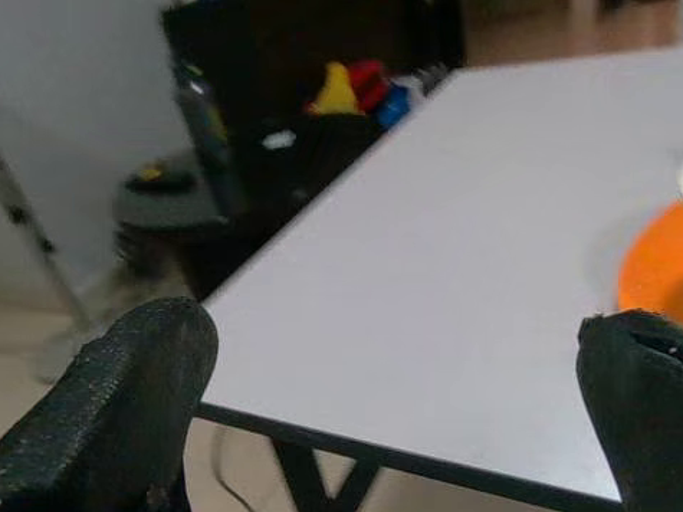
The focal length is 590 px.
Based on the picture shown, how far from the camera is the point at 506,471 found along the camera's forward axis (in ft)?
0.908

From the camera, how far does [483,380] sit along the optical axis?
0.333 meters

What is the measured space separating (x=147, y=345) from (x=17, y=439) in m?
0.020

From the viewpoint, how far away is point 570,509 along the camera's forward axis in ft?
0.858

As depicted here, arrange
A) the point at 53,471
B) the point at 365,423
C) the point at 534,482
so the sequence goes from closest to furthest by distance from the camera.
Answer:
the point at 53,471
the point at 534,482
the point at 365,423

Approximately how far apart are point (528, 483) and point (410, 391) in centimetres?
9.1

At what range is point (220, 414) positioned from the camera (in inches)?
14.78

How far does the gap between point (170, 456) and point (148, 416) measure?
0.010 metres

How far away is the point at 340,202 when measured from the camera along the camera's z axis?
1.938ft

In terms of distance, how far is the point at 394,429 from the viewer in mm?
321

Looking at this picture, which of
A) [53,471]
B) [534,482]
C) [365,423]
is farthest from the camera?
[365,423]

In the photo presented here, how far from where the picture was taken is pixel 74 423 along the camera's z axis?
62 millimetres

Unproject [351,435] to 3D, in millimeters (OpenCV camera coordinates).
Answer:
(6, 101, 325)

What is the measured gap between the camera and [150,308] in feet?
0.282

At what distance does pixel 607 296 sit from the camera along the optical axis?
0.353 m

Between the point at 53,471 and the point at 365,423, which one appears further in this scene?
the point at 365,423

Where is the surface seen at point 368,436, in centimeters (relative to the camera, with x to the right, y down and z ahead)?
(1.5, 10.1, 32.2)

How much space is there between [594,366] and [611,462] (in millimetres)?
15

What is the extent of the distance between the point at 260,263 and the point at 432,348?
0.207 m

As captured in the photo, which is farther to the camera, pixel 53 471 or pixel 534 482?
pixel 534 482

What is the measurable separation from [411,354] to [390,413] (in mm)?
50

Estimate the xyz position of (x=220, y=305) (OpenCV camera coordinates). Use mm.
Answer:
(-99, 41, 478)
